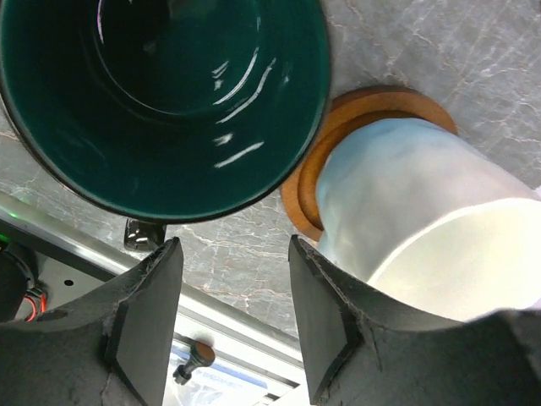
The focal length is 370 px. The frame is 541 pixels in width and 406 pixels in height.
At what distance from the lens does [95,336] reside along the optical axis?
0.056 metres

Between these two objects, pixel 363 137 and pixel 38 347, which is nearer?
pixel 38 347

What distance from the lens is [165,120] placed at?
0.171 m

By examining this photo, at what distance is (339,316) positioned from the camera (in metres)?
0.076

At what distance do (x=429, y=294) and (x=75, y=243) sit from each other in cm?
21.5

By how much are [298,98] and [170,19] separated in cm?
8.2

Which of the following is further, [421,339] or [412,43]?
[412,43]

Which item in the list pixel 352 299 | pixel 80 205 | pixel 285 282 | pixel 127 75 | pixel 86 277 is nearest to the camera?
pixel 352 299

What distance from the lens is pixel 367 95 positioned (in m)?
0.199

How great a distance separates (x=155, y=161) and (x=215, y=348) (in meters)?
0.234

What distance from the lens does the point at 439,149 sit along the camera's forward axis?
167mm

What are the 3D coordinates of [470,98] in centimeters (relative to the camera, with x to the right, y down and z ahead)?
(11.6, -6.1, 22.2)

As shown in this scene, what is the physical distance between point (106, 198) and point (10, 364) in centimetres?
7.5

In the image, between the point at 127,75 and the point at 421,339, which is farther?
the point at 127,75

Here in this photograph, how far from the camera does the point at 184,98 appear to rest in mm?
173

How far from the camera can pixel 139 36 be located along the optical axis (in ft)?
0.520

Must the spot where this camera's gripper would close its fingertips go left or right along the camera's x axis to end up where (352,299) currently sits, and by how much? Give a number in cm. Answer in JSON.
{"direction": "right", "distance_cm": 3.3}

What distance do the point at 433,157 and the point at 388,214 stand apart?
3.4 cm

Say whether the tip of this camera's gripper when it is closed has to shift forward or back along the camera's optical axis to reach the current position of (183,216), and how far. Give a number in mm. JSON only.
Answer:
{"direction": "back", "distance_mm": 30}

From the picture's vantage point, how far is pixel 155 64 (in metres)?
0.165

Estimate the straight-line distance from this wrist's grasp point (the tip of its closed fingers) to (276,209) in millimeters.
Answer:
97

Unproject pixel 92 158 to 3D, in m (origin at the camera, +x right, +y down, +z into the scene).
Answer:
(-0.059, -0.015, 0.117)

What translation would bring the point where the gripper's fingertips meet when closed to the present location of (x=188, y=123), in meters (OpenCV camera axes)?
(-0.025, -0.056, 0.024)

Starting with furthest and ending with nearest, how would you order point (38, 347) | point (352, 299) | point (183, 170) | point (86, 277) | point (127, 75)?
point (86, 277)
point (127, 75)
point (183, 170)
point (352, 299)
point (38, 347)

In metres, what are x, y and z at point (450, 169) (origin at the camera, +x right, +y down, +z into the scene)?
(0.072, -0.013, 0.153)

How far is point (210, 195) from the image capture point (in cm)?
12.7

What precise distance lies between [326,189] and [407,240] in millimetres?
67
